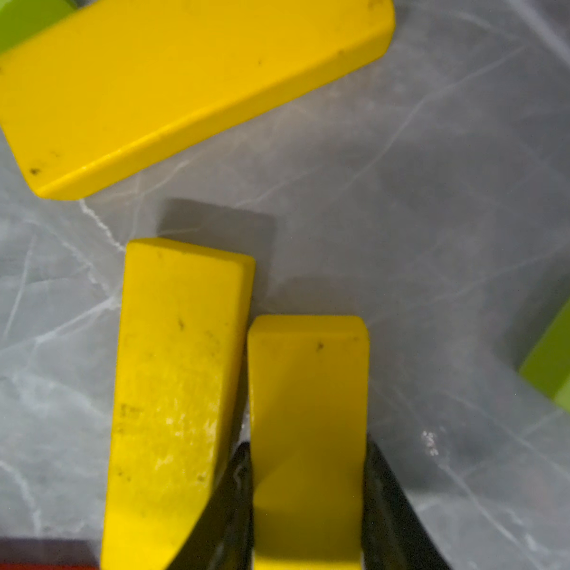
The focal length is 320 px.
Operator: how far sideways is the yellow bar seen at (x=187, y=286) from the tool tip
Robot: Left by 1.1 inches
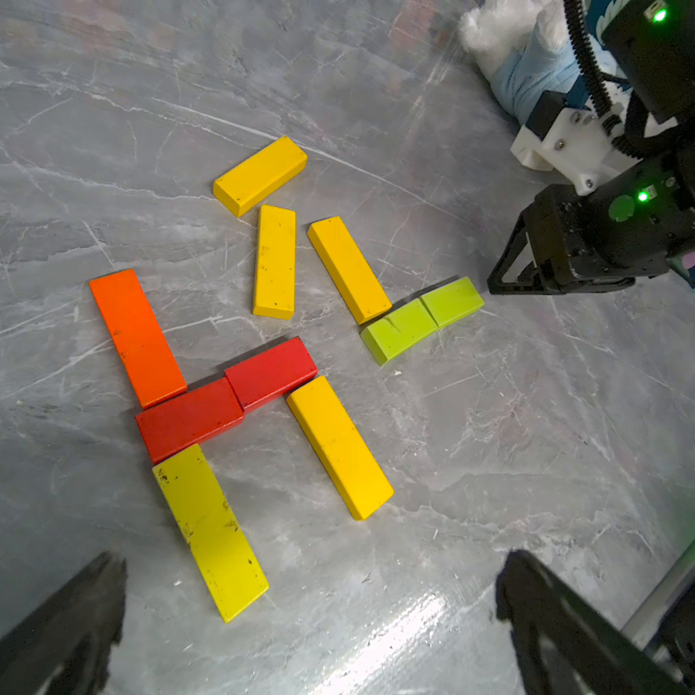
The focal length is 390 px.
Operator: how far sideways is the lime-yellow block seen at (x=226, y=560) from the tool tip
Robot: Left by 2.1 inches
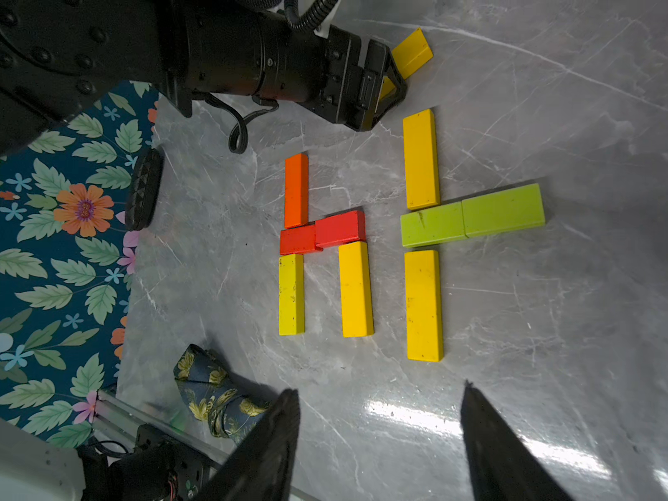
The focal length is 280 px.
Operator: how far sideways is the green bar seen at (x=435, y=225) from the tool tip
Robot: Right by 2.3 inches
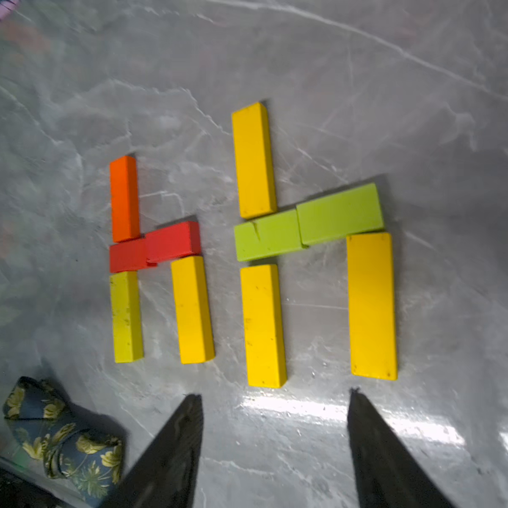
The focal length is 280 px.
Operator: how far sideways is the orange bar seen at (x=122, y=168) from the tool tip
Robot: Left by 6.4 inches
